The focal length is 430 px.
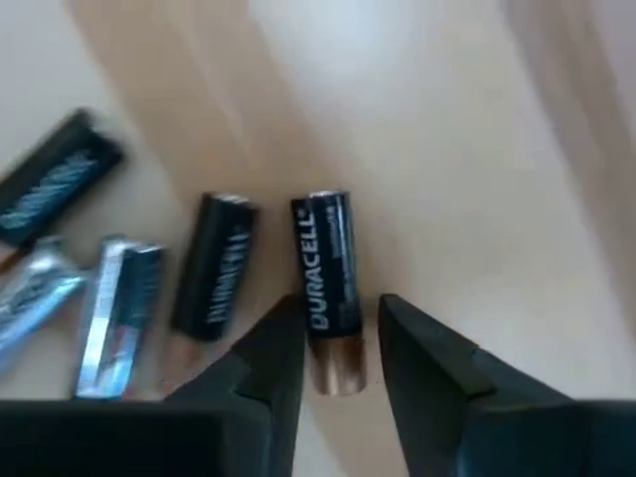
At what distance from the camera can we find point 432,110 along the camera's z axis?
10.9cm

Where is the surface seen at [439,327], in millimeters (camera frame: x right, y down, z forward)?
(24, 18, 86)

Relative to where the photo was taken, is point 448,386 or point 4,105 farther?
point 4,105

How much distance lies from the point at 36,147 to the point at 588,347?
0.150 m

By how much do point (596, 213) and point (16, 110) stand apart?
0.148m

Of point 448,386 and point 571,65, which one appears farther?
point 571,65

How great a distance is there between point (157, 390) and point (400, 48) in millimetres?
104

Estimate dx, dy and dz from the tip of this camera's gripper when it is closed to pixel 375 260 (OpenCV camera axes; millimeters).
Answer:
(10, -14, 4)

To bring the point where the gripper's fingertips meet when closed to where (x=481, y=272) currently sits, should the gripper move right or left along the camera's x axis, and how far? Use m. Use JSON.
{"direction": "right", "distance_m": 0.038}

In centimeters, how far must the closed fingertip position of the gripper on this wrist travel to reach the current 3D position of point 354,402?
2.7

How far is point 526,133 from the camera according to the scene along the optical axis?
11.3cm

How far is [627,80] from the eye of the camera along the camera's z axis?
0.376 ft

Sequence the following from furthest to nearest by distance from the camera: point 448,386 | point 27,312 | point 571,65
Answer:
point 571,65, point 27,312, point 448,386

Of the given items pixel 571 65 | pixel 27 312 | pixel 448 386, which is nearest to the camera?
pixel 448 386

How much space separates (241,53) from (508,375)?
0.086 meters

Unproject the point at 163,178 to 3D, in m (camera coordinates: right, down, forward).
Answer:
(-0.037, -0.014, 0.102)

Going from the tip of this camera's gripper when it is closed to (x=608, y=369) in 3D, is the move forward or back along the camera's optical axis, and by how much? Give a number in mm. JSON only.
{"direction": "forward", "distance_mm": 18}

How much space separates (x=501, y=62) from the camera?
10.9 cm

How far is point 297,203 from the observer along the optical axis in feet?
0.321

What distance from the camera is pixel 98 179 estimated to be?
93 millimetres

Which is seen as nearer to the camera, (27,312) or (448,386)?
(448,386)

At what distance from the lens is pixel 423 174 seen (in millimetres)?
111

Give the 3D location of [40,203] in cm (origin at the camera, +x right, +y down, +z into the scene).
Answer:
(-5.8, -0.7, 8.8)

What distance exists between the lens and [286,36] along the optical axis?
0.101 m

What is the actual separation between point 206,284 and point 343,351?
0.036 metres

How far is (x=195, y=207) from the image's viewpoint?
0.104 metres
